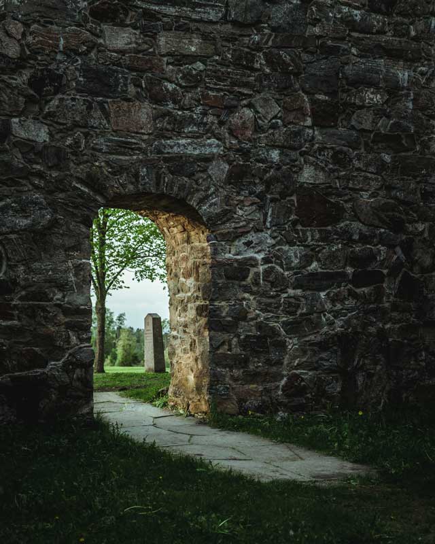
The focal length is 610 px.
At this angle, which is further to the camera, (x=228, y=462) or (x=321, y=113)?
(x=321, y=113)

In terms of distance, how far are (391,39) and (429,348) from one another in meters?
3.55

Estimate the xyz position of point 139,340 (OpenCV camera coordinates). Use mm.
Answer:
(-4494, 3945, 35062)

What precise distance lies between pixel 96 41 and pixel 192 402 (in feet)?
12.7

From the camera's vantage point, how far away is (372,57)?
684 centimetres

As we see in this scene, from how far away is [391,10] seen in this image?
22.6 feet

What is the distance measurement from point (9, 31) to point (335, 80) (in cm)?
339

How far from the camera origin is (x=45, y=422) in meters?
5.42

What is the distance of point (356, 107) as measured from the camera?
267 inches

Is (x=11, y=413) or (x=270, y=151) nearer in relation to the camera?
(x=11, y=413)

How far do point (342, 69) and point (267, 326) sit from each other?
2.97m

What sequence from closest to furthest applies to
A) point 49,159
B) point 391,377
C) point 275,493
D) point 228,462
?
point 275,493, point 228,462, point 49,159, point 391,377

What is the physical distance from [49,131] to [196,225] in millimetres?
1779

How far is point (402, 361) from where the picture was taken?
682 centimetres

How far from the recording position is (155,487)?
3.68 metres

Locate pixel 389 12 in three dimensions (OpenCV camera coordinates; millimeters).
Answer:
(1956, -2944, 6895)

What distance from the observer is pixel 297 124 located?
6.54 m

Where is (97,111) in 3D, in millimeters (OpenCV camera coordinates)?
(-1168, -1559, 5914)

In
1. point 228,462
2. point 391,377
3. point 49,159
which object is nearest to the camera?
point 228,462

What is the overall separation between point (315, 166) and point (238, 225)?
1092 millimetres

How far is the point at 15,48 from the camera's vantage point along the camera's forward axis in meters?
5.68

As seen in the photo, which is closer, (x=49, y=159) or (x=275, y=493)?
(x=275, y=493)

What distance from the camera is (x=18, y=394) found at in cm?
540
